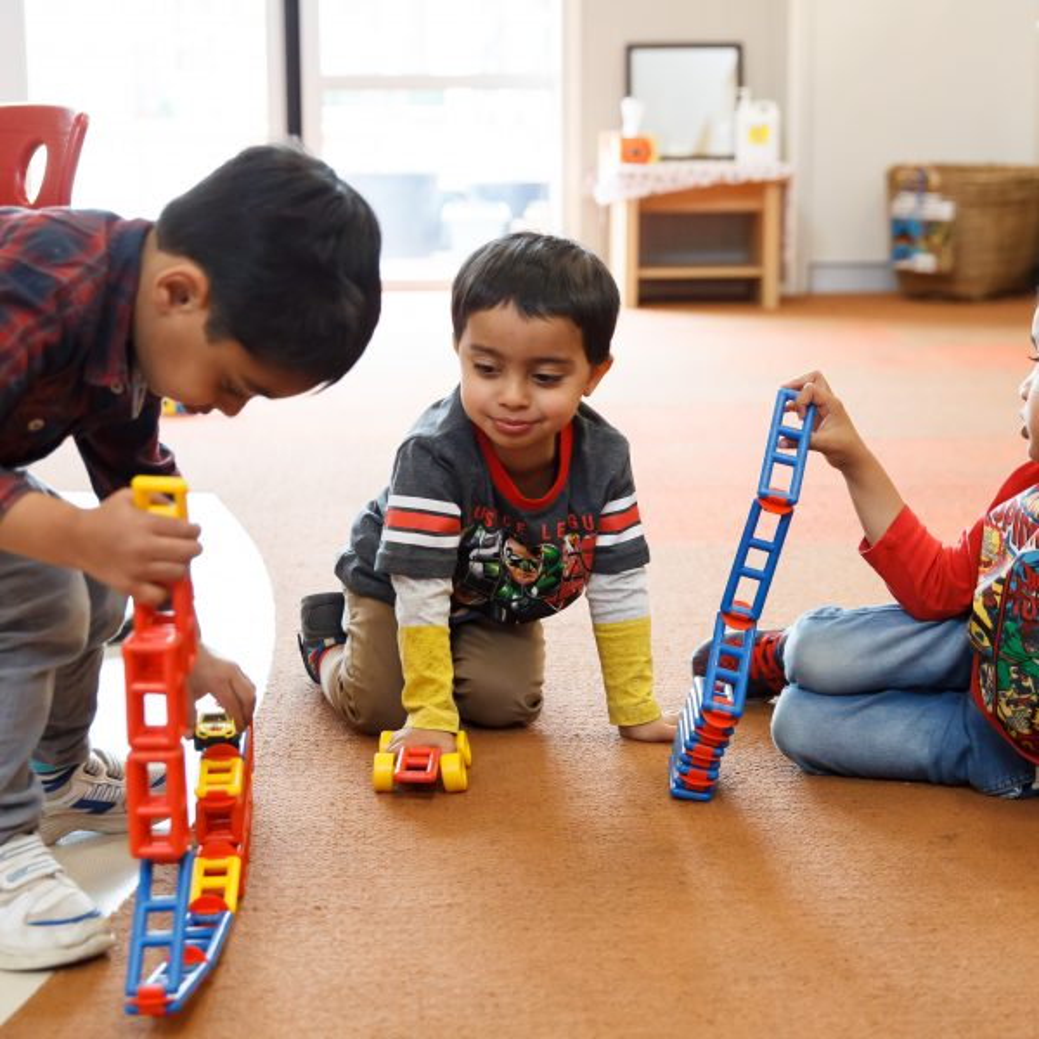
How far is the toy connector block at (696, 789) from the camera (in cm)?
122.2
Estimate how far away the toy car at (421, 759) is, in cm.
123.5
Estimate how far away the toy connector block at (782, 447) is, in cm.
120.7
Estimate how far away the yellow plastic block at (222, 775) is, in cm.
106.3
